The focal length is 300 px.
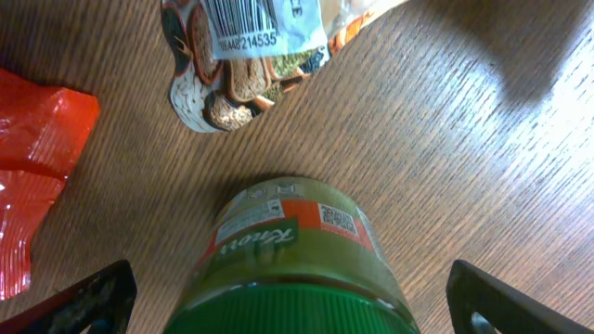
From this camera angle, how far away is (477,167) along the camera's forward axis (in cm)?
11.9

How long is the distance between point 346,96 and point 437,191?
2.16 inches

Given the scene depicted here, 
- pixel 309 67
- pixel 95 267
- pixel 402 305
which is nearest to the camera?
pixel 402 305

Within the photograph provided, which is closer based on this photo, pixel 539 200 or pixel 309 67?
pixel 309 67

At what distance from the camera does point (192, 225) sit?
0.127 meters

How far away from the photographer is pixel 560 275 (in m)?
0.137

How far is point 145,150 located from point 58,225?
5.4 centimetres

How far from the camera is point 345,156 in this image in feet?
0.382

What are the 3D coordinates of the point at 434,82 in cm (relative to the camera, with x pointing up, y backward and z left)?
(3.0, -10.7, -5.0)

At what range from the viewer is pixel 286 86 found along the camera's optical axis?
91 millimetres

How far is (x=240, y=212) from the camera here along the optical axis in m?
0.093

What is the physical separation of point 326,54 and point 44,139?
9.6 centimetres

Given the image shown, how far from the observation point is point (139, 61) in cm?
10.4

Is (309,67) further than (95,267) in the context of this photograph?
No

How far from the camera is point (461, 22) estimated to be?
0.331 feet

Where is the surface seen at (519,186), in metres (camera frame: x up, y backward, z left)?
(-0.008, -0.122, -0.092)

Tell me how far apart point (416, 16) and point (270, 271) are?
9.3 cm

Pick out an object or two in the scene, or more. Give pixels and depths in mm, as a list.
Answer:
- barcode-labelled packet [241,56]: 75 mm
